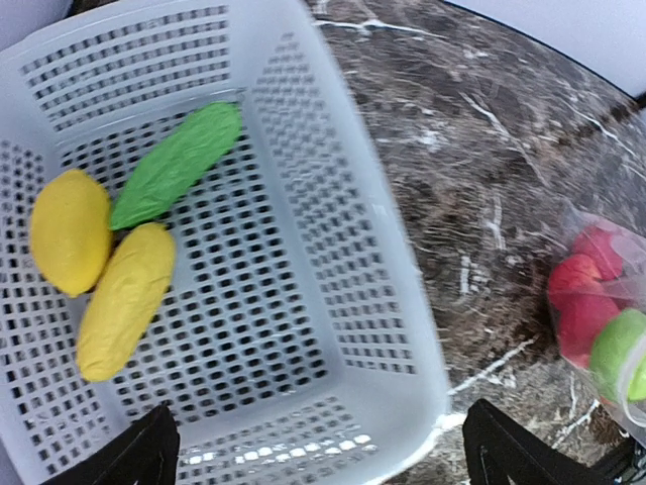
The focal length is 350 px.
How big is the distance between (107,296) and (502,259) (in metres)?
0.367

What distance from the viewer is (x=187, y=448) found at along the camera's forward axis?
22.1 cm

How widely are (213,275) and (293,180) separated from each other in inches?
3.76

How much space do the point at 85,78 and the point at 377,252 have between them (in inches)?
9.86

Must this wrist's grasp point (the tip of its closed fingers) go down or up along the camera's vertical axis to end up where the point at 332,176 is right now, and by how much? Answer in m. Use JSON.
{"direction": "up", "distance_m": 0.096}

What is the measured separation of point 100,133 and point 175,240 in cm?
12.2

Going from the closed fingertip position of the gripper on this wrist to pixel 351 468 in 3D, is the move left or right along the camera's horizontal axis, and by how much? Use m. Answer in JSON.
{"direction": "right", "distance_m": 0.019}

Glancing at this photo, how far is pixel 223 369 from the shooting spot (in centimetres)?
25.1

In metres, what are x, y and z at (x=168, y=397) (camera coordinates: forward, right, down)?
(0.237, -0.115, 0.120)

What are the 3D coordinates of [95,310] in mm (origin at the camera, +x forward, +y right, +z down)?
(196, -146, 44)

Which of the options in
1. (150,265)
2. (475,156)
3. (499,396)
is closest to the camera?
(150,265)

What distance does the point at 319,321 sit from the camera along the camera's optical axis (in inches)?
10.73

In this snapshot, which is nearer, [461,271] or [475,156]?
[461,271]

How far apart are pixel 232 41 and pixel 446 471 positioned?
44.0cm

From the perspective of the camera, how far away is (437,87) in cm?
35.5

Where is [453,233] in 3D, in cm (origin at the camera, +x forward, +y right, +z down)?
(32.6, 13.9, -1.0)

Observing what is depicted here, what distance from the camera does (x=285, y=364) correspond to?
0.860 ft

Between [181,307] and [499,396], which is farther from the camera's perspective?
[499,396]

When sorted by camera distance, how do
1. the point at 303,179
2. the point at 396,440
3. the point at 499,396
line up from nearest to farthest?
the point at 396,440 < the point at 303,179 < the point at 499,396

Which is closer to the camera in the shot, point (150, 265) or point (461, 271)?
point (150, 265)

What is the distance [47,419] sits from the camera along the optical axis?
0.538 feet

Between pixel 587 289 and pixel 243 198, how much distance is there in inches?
13.79

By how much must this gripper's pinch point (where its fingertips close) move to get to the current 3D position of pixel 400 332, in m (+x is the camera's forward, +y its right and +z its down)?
(0.109, 0.050, 0.000)

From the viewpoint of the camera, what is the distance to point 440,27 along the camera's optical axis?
14.90 inches

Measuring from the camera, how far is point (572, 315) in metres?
0.278

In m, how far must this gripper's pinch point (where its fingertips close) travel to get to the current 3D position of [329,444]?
0.134

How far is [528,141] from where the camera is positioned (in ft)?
1.249
